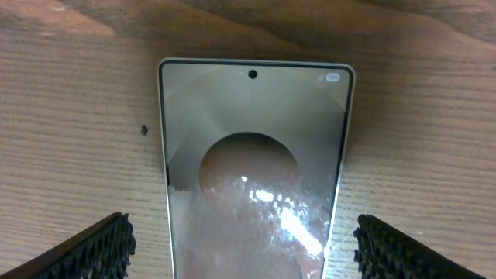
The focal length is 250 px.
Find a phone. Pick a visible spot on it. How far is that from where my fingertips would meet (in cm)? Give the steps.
Where the fingertips would meet: pixel (247, 229), depth ~ 9.5 cm
Phone: pixel (256, 113), depth ~ 10.3 cm
Ahead = object depth - fingertip depth = 10.3 - 9.5 = 0.8 cm
Right of the fingertips ~ 0.3 cm
Down from the fingertips ~ -4.4 cm
Distance = sqrt(ahead**2 + right**2 + down**2) = sqrt(0.8**2 + 0.3**2 + (-4.4)**2) = 4.5 cm
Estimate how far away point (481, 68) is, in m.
0.10
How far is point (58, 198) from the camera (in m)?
0.13
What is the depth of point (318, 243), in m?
0.12
